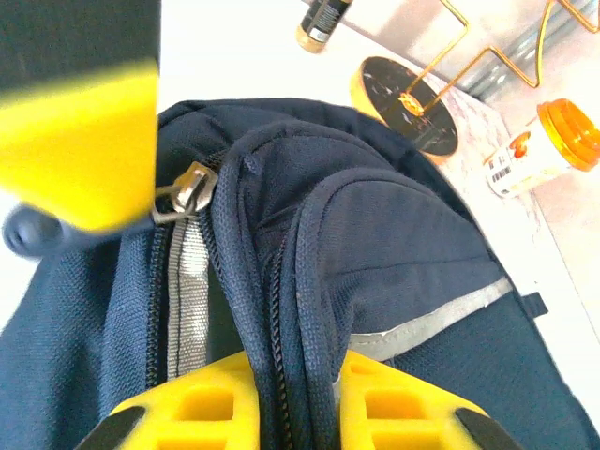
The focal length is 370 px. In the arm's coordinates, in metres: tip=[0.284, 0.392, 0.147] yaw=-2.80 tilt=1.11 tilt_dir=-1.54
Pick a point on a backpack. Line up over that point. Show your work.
Backpack: at (113, 330)
Where the gripper would land: (170, 420)
Gap right in the picture ≈ -0.044 m
Gap up in the picture ≈ 0.007 m
Picture right, in the arm's axes = (cos(yaw), sin(yaw)) = (cos(-2.80), sin(-2.80)) = (-0.942, -0.335)
Picture up, in the arm's axes = (-sin(yaw), cos(yaw)) = (0.335, -0.942)
Move = gap right × picture right + gap up × picture up = -0.044 × (-0.942, -0.335) + 0.007 × (0.335, -0.942) = (0.044, 0.008) m
New position = tip + move = (0.284, 0.392) + (0.044, 0.008) = (0.328, 0.400) m
Distance to move = √(0.044² + 0.008²) = 0.045 m
Lined up before the move (within 0.02 m)? 0.045 ≥ 0.02, so no
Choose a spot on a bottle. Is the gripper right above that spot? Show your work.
Bottle: at (559, 141)
Where the gripper would land: (170, 420)
Gap right in the picture ≈ 0.343 m
Gap up in the picture ≈ 0.289 m
Picture right, in the arm's axes = (cos(yaw), sin(yaw)) = (cos(-2.80), sin(-2.80)) = (-0.942, -0.335)
Picture up, in the arm's axes = (-sin(yaw), cos(yaw)) = (0.335, -0.942)
Move = gap right × picture right + gap up × picture up = 0.343 × (-0.942, -0.335) + 0.289 × (0.335, -0.942) = (-0.226, -0.387) m
New position = tip + move = (0.284, 0.392) + (-0.226, -0.387) = (0.058, 0.005) m
Distance to move = √((-0.226)² + (-0.387)²) = 0.448 m
Lined up (within 0.02 m)? 0.448 ≥ 0.02, so no
